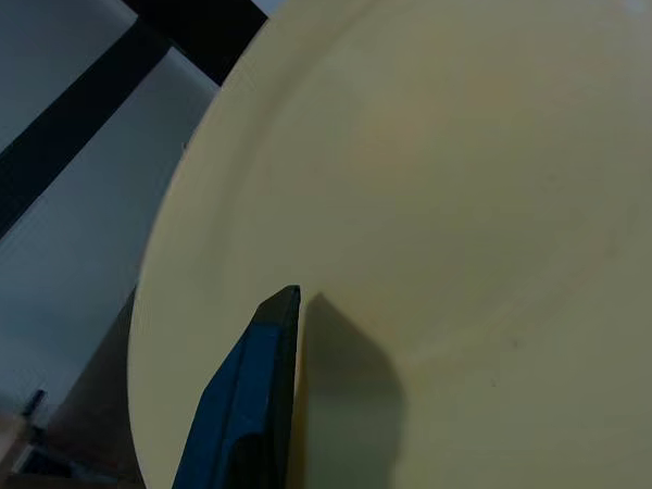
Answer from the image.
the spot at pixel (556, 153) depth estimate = 3.8 inches
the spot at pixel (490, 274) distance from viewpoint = 3.7 inches
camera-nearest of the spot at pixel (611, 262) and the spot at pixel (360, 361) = the spot at pixel (611, 262)
